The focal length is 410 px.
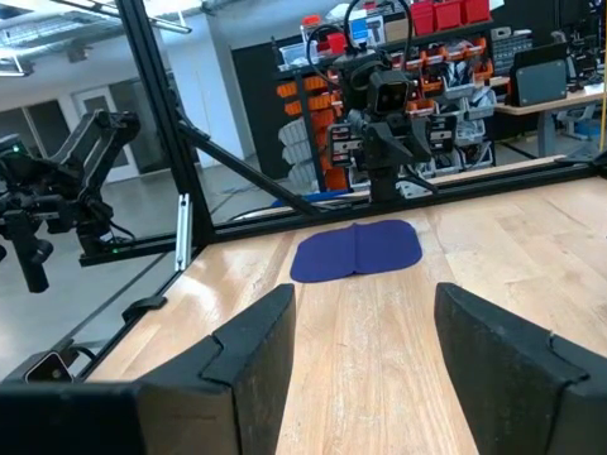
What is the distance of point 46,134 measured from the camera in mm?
5132

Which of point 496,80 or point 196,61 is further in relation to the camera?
point 196,61

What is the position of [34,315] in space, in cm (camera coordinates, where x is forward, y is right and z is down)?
(302.5, -192.8, 63.3)

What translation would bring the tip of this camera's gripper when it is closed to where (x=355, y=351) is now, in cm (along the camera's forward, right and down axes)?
(28.2, 3.5, 10.0)

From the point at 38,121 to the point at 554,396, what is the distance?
612.1 cm

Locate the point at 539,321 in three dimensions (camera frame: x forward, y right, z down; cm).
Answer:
(36.4, 21.7, 8.7)

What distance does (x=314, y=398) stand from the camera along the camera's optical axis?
0.345m

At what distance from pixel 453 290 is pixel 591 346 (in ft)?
1.016

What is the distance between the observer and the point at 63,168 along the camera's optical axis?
766 mm

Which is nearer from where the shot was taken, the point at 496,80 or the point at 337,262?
the point at 337,262

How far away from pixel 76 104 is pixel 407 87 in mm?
5570

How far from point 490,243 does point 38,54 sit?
5908mm

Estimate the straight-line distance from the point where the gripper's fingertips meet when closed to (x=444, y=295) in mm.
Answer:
21

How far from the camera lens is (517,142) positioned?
166.06 inches

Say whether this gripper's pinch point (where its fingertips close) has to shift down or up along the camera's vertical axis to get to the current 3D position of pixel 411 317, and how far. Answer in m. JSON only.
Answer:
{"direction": "down", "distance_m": 0.075}

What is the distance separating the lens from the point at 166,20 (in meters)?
5.172

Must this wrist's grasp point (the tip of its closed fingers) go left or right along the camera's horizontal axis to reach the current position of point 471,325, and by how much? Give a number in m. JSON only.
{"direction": "right", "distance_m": 0.019}

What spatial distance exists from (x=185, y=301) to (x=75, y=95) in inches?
215.27

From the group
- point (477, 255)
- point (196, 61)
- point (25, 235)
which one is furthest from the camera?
point (196, 61)

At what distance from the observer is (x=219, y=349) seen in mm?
69

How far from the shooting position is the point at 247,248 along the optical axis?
743 mm

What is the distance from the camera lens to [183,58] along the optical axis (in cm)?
524.4

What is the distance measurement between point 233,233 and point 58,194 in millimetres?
330

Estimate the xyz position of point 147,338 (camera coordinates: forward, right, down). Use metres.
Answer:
(0.516, -0.193, 0.137)

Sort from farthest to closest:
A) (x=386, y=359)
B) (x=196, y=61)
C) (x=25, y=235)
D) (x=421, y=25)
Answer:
1. (x=196, y=61)
2. (x=421, y=25)
3. (x=25, y=235)
4. (x=386, y=359)

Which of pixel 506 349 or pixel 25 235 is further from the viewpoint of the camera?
pixel 25 235

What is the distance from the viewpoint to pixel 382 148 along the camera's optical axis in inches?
20.71
